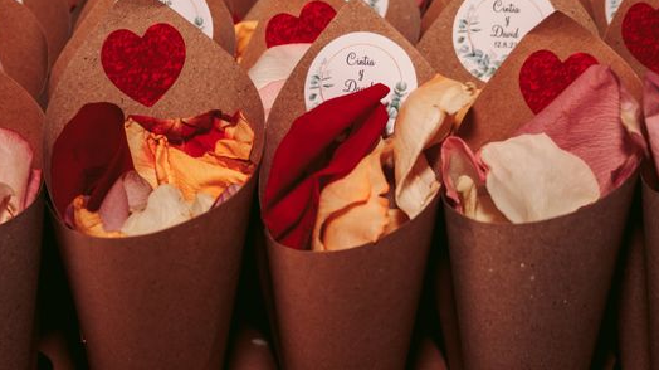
**Question:** For my lab report, what is the width of the circular label sticker near (361, 71) in cm?
**Answer:** 3.6 cm

**Question:** Is the red heart sticker near (143, 62) more than 4 cm in width? True or false?
**Answer:** false

**Question:** Report the depth value at the circular label sticker near (361, 71). Use cm.
**Answer:** 53.0 cm

